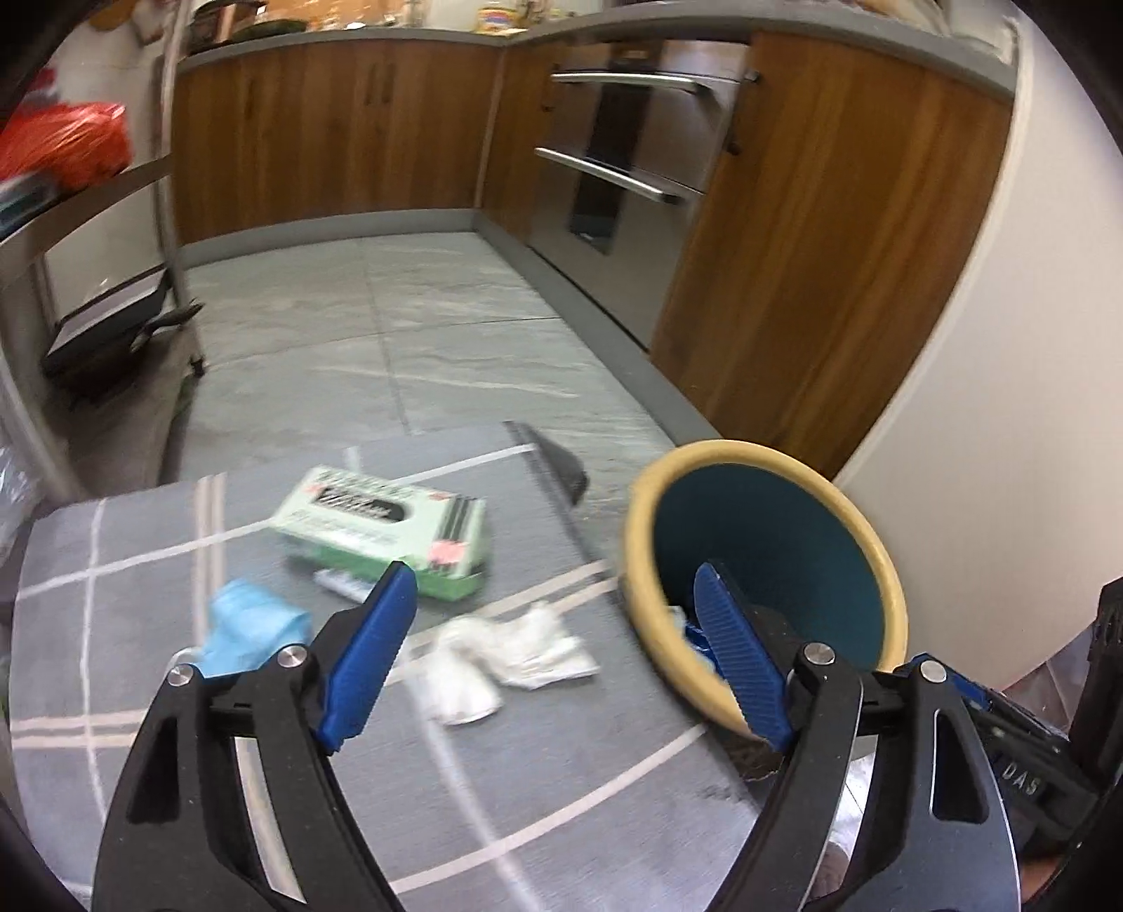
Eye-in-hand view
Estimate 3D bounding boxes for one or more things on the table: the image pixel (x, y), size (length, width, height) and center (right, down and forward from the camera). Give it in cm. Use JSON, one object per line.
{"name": "crumpled white tissue", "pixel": [533, 650], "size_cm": [9.5, 5.2, 1.6], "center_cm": [-3.1, 11.2, 21.7]}
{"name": "green cardboard box", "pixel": [357, 524], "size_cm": [13.3, 7.0, 3.1], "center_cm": [-11.0, 4.7, 25.1]}

